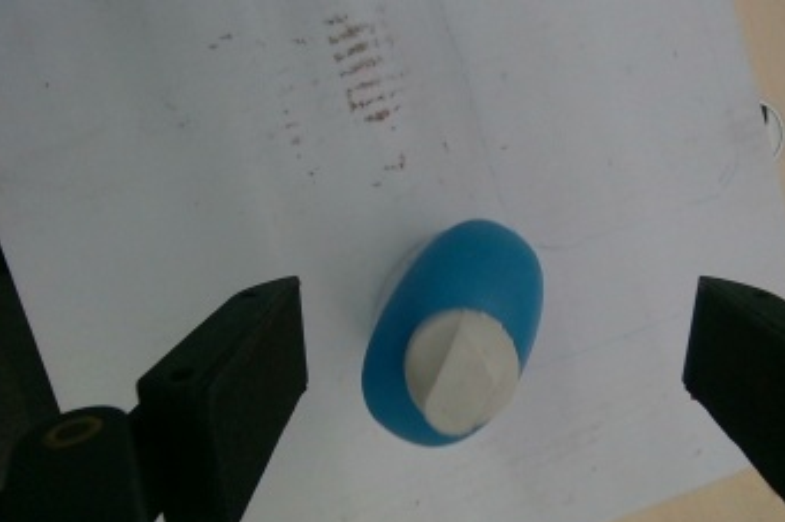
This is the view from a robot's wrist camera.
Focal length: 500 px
[request] How wide does the hand have to open to take the white cap at (461, 355) (cm)? No need to be exact. Answer in JSON.
[reply] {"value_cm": 3}
[request] Estimate the camera's range to the white cap at (461, 355). Give it in cm. No need to be exact. Answer in JSON.
[reply] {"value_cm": 14}
